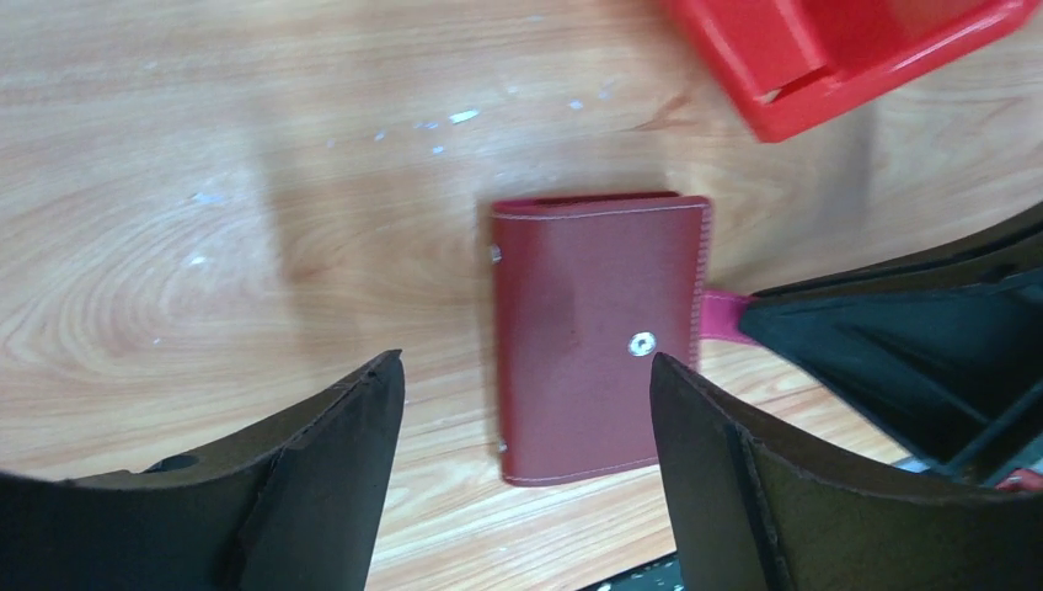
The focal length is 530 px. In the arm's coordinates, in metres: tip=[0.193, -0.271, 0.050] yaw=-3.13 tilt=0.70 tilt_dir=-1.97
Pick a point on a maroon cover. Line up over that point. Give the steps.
Maroon cover: at (599, 257)
Where the gripper would land: (490, 322)
Gap right in the image ≈ 0.034 m
Gap up in the image ≈ 0.024 m
Image right, in the arm's axes = (cos(yaw), sin(yaw)) = (cos(-3.13), sin(-3.13)) = (-1.000, -0.012)
Image up, in the arm's axes = (-sin(yaw), cos(yaw)) = (0.012, -1.000)
Move = gap right · image right + gap up · image up = 0.034 · (-1.000, -0.012) + 0.024 · (0.012, -1.000) = (-0.034, -0.024) m
New position = tip + move = (0.193, -0.271) + (-0.034, -0.024) = (0.159, -0.295) m
Length of the move = √((-0.034)² + (-0.024)²) = 0.042 m
Already lined up (within 0.02 m)? 0.042 ≥ 0.02, so no
